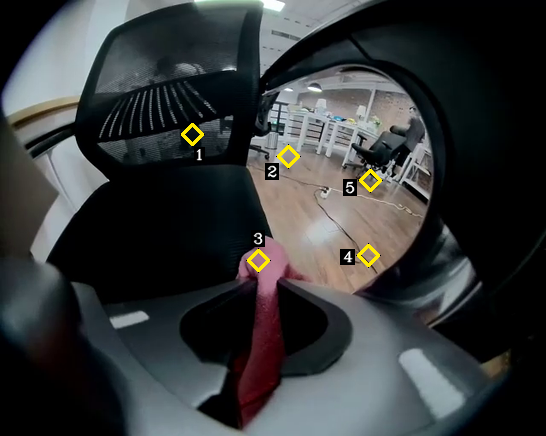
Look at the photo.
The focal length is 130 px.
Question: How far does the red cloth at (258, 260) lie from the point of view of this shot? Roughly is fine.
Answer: 11 cm

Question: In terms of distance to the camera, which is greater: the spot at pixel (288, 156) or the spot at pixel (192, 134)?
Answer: The spot at pixel (288, 156)

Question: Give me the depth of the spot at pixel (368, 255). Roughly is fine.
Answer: 70 cm

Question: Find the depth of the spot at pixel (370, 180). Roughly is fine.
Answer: 184 cm

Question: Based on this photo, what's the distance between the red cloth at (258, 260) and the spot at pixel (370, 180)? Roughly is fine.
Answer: 251 cm

